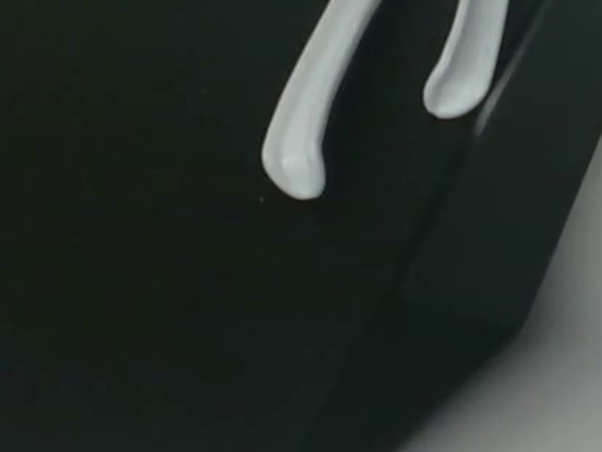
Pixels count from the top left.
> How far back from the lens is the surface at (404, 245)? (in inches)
~11.9 in
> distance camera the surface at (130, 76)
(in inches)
~13.6 in
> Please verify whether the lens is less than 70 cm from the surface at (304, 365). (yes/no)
Yes
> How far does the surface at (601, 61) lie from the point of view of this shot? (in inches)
~12.5 in
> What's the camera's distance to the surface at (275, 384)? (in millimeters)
~279 mm
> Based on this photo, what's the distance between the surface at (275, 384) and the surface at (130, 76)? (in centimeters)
~10.4 cm
